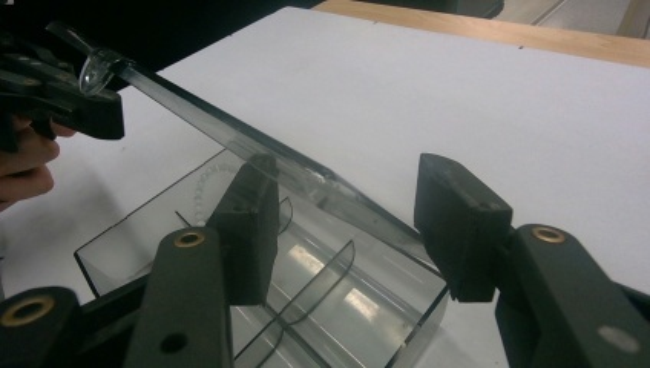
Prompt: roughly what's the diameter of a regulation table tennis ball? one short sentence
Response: A regulation table tennis ball is 40 mm across.

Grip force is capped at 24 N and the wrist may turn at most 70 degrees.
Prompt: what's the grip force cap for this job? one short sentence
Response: The grip force is capped at 24 N.

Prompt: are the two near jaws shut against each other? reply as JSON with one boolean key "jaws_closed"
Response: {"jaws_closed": false}

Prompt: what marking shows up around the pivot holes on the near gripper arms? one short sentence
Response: The pivot holes have gold-coloured rings around them.

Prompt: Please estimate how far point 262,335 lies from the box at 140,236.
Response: 10.9 cm

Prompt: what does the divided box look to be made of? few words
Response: clear plastic

